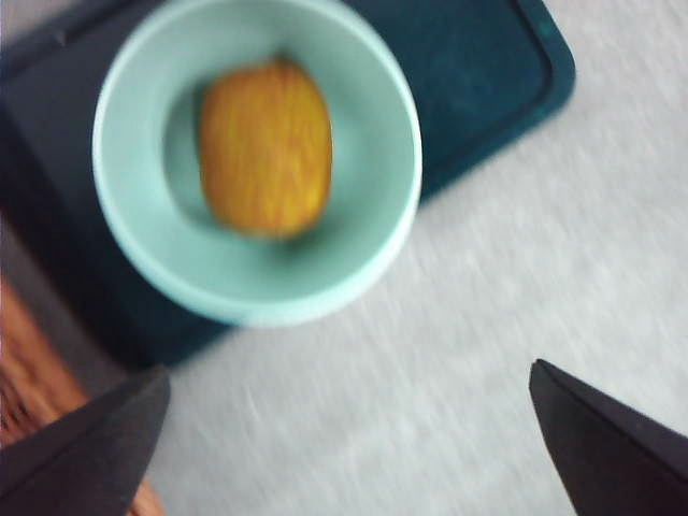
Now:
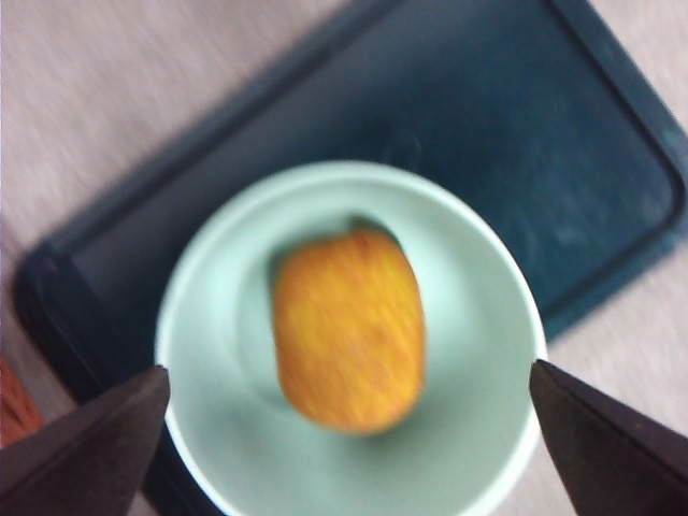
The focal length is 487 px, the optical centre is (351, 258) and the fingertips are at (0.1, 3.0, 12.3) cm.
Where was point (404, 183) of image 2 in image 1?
[321, 11]
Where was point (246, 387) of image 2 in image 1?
[174, 202]
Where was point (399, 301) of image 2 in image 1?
[310, 120]
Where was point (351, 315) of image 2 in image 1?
[267, 125]
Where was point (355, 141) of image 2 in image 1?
out of view
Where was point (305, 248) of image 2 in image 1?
[231, 72]
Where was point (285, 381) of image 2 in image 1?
[208, 184]
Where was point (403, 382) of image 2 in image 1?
[310, 191]
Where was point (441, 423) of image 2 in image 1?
[337, 234]
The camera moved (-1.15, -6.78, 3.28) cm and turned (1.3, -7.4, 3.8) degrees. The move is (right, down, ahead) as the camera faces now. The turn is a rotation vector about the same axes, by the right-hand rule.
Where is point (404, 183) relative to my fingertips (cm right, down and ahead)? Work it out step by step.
Same point in image 1: (321, 11)
Lens distortion: small
Without the rotation = (321, 11) rotated by (-1.3, 7.4, -3.8) degrees = (368, 26)
Shift in y = 26 - 183 = -157 px
Pixels from centre = 26 - 258 = -232 px
Depth = (focal length · move down - pixels from centre · move ahead) / shift = (487 · (-6.78) - (-232) · 3.28) / (-157) = (-3301.86 - (-760.96)) / (-157) = -2540.9 / (-157) = 16.2 cm
Right of the camera = (x - centre x) · depth / focal length = (404 - 351) · 16.2 / 487 = 1.8 cm
Down from the camera = (y - centre y) · depth / focal length = (183 - 258) · 16.2 / 487 = -2.5 cm
Offset = (right, down, depth) - fingertips = (1.8, -2.5, 16.2) - (0.1, 3.0, 12.3) = (1.7, -5.5, 3.9) cm
Between the fingers? no
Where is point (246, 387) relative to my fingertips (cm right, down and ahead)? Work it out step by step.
Same point in image 1: (174, 202)
Lens distortion: small
Without the rotation = (174, 202) rotated by (-1.3, 7.4, -3.8) degrees = (240, 224)
Shift in y = 224 - 387 = -163 px
Pixels from centre = 224 - 258 = -34 px
Depth = (focal length · move down - pixels from centre · move ahead) / shift = (487 · (-6.78) - (-34) · 3.28) / (-163) = (-3301.86 - (-111.52)) / (-163) = -3190.34 / (-163) = 19.6 cm
Right of the camera = (x - centre x) · depth / focal length = (246 - 351) · 19.6 / 487 = -4.2 cm
Down from the camera = (y - centre y) · depth / focal length = (387 - 258) · 19.6 / 487 = 5.2 cm
Offset = (right, down, depth) - fingertips = (-4.2, 5.2, 19.6) - (0.1, 3.0, 12.3) = (-4.3, 2.2, 7.3) cm
Between the fingers? no
